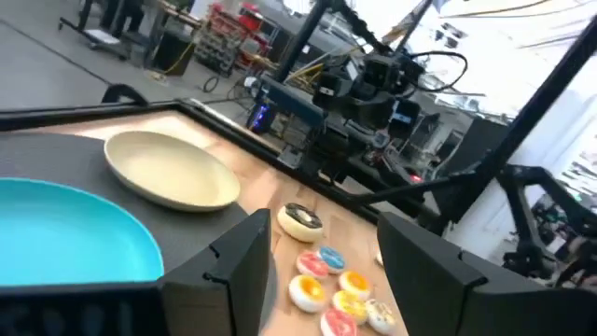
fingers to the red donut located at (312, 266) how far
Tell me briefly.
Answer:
The red donut located at (312, 266) is 32.2 centimeters away.
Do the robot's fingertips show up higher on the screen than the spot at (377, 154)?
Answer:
No.
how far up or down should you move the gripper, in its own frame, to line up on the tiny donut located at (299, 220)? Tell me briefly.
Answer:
It's 18.5 centimeters down in the gripper's frame.
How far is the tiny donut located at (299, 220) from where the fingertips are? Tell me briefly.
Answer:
I estimate 38.1 centimeters.
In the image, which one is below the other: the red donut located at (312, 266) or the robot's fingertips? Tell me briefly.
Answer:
In the image, the red donut located at (312, 266) is below the robot's fingertips.
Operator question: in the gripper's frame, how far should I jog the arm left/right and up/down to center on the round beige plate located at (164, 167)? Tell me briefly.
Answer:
It's 21.8 centimeters left and 9.6 centimeters down.
